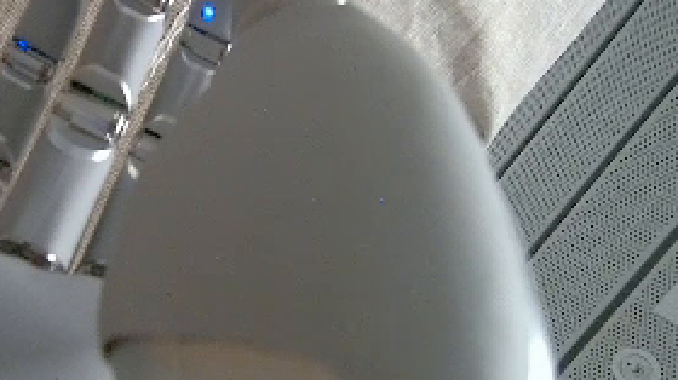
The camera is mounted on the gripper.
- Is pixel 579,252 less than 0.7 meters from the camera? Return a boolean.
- False
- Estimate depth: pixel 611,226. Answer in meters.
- 1.367 meters.
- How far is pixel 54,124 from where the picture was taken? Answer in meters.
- 0.101 meters.
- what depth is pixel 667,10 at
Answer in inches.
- 59.0 inches.
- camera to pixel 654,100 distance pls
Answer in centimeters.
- 143.0 centimeters.
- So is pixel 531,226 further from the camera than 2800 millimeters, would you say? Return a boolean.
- False
